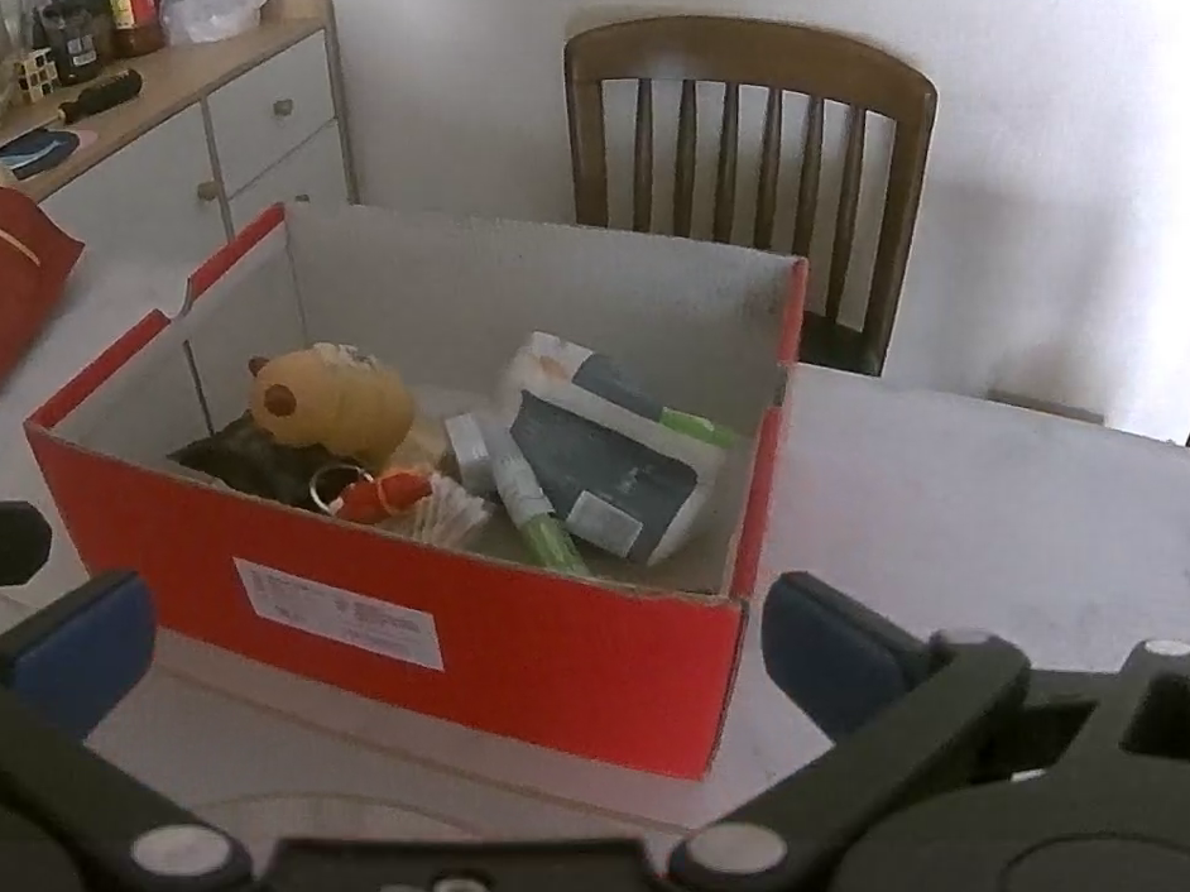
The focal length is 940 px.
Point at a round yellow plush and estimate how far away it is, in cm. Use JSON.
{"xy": [331, 394], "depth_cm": 38.6}
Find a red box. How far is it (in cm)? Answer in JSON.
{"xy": [619, 675], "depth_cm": 28.2}
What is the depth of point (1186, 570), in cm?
34.8
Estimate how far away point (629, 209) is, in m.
1.200
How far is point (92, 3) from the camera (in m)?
1.089
